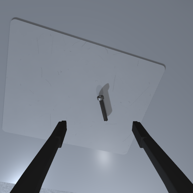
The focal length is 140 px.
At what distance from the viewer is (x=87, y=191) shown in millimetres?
528

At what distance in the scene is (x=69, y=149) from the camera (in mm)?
455

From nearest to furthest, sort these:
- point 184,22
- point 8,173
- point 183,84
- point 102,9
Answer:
point 102,9, point 184,22, point 183,84, point 8,173

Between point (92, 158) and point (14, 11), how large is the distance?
464mm

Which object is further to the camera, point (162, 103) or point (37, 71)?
point (162, 103)

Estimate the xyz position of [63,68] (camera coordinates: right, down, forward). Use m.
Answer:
(-0.086, -0.073, 0.360)

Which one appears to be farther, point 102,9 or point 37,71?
point 37,71

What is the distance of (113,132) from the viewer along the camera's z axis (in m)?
0.44

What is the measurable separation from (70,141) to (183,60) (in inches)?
15.80

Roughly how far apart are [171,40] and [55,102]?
0.34 metres

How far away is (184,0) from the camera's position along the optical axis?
32.4cm

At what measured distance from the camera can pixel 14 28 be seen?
322 millimetres

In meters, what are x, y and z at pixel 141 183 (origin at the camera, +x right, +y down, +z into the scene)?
(0.170, 0.333, 0.532)

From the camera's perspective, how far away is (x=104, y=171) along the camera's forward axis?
49.8cm

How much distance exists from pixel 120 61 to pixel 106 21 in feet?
0.33

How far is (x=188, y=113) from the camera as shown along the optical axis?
1.425 feet

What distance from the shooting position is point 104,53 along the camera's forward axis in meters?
0.35
